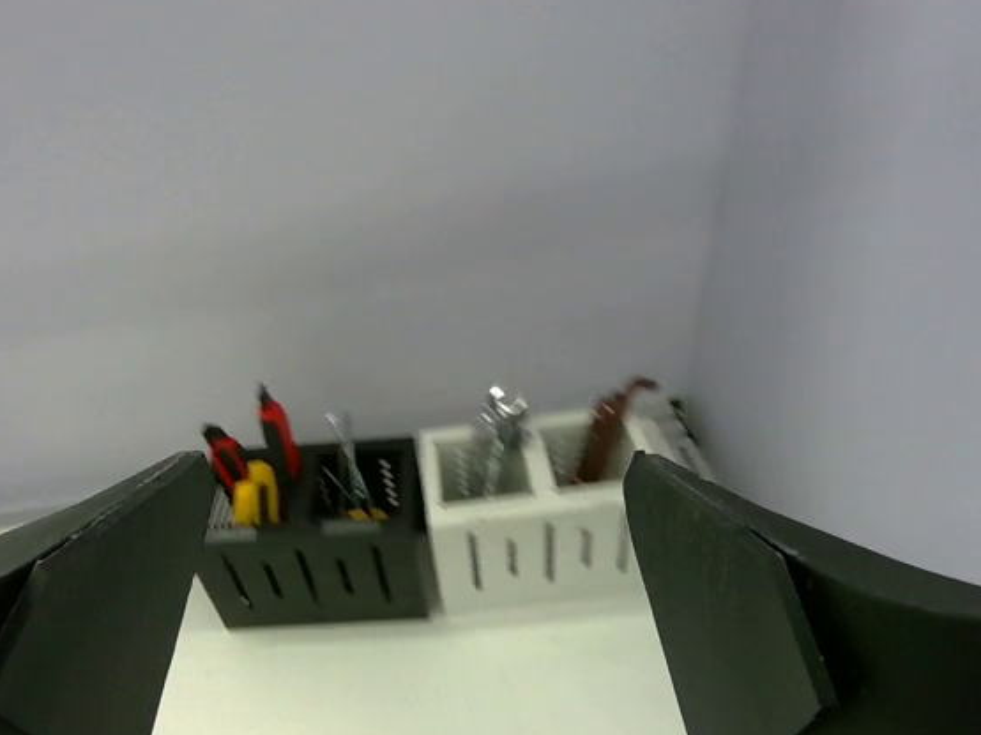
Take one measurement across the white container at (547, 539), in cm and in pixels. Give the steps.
True size ≈ 16.2 cm
Edges: (541, 415), (564, 599)
Apparent size = √((564 - 541)² + (599 - 415)²) = 185 px
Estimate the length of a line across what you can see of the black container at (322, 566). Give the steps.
True size ≈ 15.2 cm
Edges: (307, 445), (317, 620)
Apparent size = √((317 - 307)² + (620 - 445)²) = 175 px
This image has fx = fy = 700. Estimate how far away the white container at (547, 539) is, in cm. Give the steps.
Distance from the camera = focal length · true size / apparent size = 700 · 16.2 / 185 = 61.3 cm
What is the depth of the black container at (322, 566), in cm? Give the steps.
Distance from the camera = focal length · true size / apparent size = 700 · 15.2 / 175 = 60.8 cm
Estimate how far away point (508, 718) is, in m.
0.538
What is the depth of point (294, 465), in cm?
60.1
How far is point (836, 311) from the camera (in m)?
0.515
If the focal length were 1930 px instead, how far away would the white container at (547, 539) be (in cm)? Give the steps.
Distance from the camera = focal length · true size / apparent size = 1930 · 16.2 / 185 = 169.0 cm
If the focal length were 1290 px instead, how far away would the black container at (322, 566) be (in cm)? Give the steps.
Distance from the camera = focal length · true size / apparent size = 1290 · 15.2 / 175 = 112.0 cm
